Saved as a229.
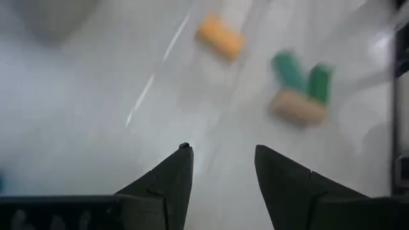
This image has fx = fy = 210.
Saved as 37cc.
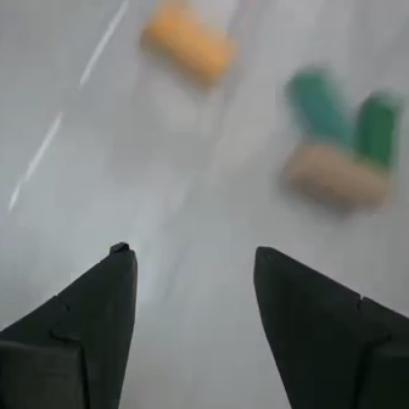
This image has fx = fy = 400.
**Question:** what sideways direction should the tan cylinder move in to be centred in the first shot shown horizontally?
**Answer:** left

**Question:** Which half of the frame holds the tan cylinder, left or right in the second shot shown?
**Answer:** right

